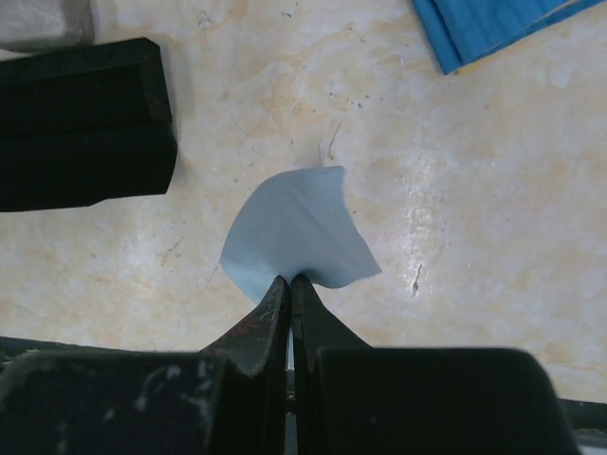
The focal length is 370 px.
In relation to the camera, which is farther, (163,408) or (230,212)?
(230,212)

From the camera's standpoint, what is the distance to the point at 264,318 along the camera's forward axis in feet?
0.318

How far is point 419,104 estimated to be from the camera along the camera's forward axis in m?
0.256

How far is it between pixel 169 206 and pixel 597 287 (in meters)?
0.330

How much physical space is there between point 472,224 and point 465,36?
126 millimetres

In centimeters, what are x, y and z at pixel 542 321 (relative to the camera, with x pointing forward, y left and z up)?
(28.4, -18.4, -7.0)

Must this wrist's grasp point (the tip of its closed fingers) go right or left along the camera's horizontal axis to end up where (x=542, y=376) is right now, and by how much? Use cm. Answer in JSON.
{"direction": "right", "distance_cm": 2.6}

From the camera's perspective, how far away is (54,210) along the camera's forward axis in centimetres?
30.0

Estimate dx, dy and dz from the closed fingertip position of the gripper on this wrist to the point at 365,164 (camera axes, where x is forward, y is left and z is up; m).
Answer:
(0.120, -0.049, 0.068)

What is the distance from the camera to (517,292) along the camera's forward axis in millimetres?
280

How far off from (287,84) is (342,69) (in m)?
0.039

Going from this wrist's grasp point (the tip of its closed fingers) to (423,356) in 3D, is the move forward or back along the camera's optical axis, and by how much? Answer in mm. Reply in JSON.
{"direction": "back", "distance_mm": 115}

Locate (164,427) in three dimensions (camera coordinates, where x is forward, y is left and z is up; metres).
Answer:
(0.030, 0.011, -0.016)

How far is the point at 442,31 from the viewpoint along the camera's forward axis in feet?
0.752

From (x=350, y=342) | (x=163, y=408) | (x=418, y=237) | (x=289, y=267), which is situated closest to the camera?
(x=163, y=408)

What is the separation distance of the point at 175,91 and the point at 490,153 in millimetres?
229

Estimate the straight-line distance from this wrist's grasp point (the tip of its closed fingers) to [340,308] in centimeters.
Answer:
15.7

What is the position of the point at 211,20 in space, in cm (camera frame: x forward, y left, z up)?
(25.5, 6.3, 14.6)

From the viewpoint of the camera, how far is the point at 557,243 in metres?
0.269

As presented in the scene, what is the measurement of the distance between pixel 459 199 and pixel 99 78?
0.862ft

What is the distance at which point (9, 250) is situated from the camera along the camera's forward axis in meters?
0.312

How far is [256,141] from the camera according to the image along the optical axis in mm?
272

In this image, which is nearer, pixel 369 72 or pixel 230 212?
pixel 369 72

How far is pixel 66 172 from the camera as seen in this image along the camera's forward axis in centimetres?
27.7

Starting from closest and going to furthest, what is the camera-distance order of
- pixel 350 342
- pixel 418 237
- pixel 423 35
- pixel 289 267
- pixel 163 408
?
pixel 163 408 < pixel 350 342 < pixel 289 267 < pixel 423 35 < pixel 418 237

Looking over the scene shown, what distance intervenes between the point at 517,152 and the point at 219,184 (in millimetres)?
215

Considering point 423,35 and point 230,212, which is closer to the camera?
point 423,35
